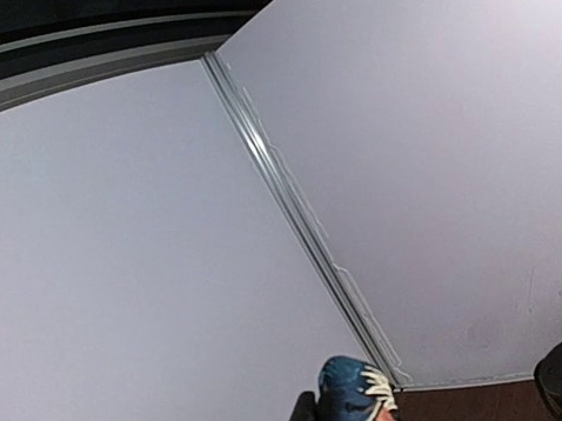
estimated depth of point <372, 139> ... 29.2 in.
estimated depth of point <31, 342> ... 18.9 in.
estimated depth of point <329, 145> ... 31.7 in.
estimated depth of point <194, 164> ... 30.9 in.
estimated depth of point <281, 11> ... 29.0 in.
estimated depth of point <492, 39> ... 21.0 in.
